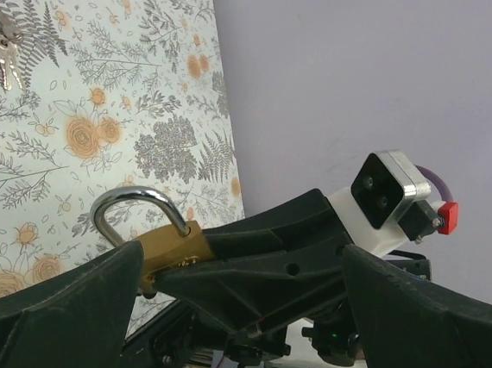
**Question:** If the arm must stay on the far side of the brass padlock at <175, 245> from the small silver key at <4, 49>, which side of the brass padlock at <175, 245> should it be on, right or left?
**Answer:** right

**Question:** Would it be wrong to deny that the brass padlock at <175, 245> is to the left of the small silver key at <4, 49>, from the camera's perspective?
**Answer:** no

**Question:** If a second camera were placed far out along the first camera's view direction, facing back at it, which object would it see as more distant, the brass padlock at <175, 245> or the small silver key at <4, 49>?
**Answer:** the brass padlock

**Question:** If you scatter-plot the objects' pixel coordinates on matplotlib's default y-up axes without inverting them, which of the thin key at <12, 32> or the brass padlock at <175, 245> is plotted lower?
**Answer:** the thin key

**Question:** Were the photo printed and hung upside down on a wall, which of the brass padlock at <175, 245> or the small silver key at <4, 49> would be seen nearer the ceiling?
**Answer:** the brass padlock

